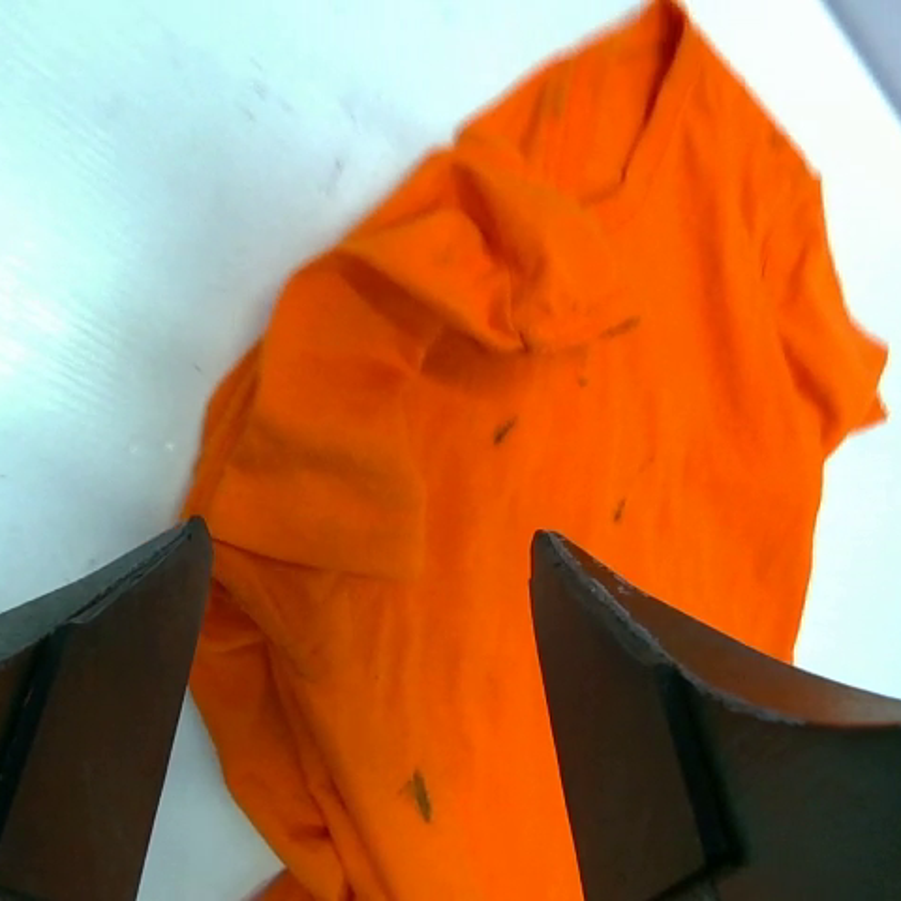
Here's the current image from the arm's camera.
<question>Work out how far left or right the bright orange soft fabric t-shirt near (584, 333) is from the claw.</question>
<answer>right: 6.6 centimeters</answer>
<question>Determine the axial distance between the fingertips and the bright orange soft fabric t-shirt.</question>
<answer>10.3 centimeters</answer>
